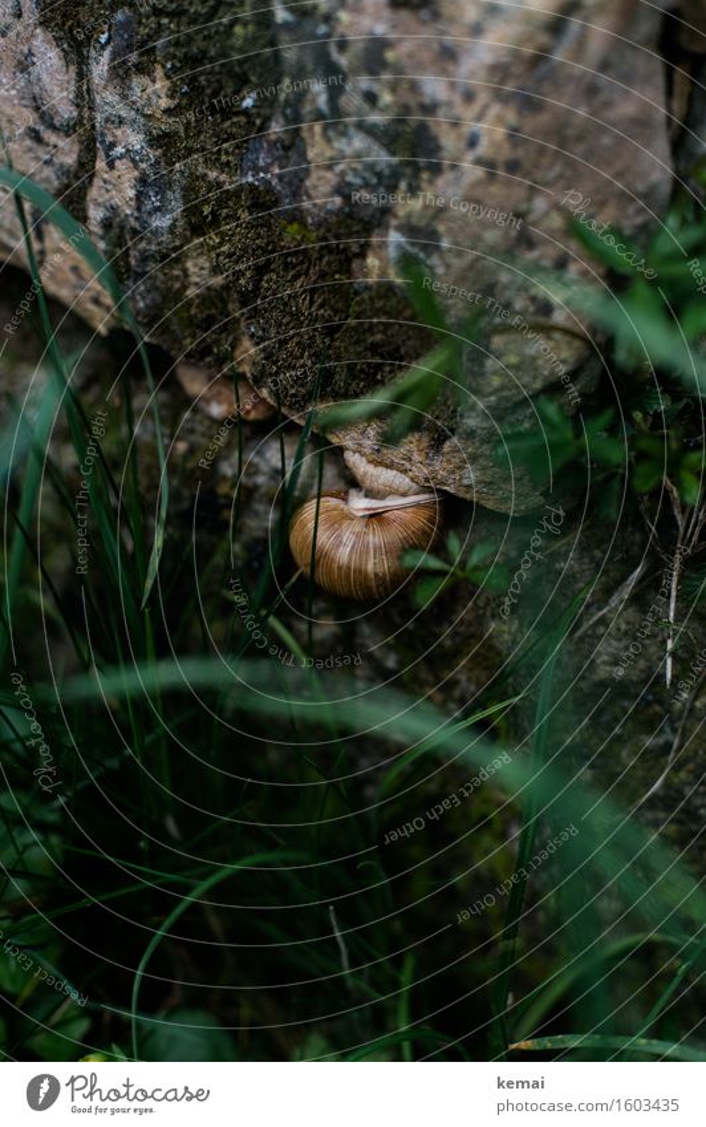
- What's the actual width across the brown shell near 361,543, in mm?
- 40 mm
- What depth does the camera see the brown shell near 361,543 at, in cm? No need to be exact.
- 33 cm
